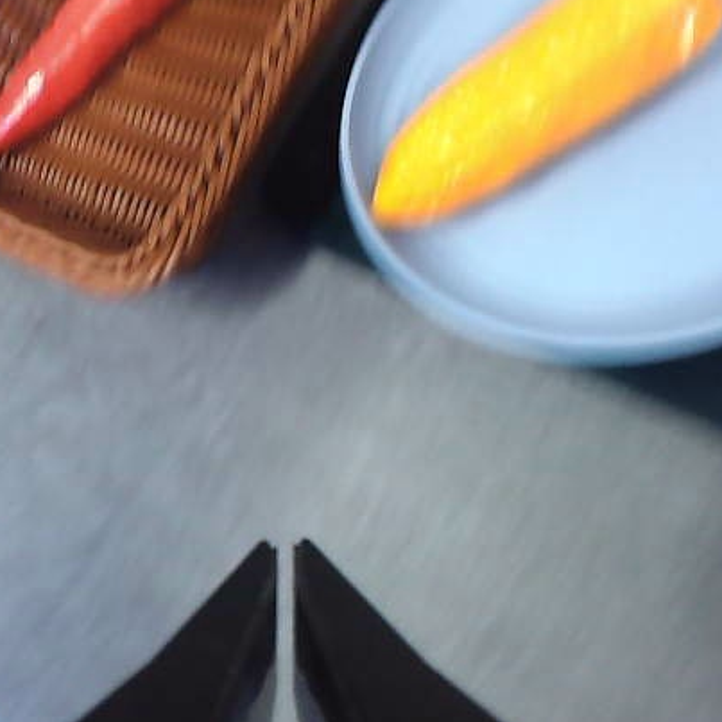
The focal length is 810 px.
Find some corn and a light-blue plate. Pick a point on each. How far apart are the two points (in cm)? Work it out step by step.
Corn: pixel (622, 31), depth ≈ 27.0 cm
Light-blue plate: pixel (683, 230), depth ≈ 28.4 cm
Difference across the image ≈ 6.9 cm
Depth difference = 28.4 - 27.0 = 1.4 cm
Distance = sqrt(difference across the image^2 + depth difference^2) = sqrt(6.9^2 + 1.4^2) = 7.0 cm
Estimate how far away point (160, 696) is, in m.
0.077
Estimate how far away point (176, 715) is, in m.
0.074
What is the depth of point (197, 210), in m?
0.299
